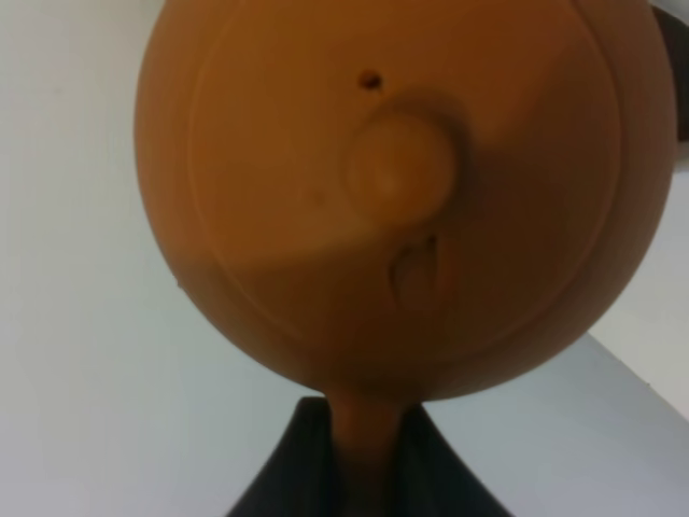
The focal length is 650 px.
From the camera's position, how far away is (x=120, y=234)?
37.7 centimetres

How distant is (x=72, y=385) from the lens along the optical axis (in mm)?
387

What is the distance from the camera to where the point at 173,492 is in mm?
403

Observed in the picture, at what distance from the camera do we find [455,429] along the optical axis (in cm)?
42.1

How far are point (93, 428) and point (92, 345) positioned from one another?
49mm

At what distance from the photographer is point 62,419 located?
38.7cm

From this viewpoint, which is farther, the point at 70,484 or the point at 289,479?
the point at 70,484

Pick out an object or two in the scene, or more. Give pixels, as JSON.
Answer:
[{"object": "squat reddish-brown clay teapot", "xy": [388, 183]}]

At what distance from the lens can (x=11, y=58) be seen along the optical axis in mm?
347

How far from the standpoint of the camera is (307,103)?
91 millimetres

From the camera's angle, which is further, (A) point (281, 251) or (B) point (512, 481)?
(B) point (512, 481)

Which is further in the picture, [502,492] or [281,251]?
[502,492]

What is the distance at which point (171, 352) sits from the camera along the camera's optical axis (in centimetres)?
39.7

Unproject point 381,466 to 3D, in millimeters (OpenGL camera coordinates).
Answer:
(5, -32, -103)

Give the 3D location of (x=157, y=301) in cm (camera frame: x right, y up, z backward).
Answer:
(-11.4, -2.3, -38.8)

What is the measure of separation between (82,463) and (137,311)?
0.316 feet

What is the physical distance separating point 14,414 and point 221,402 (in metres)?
0.12

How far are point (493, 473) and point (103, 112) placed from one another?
0.32 meters
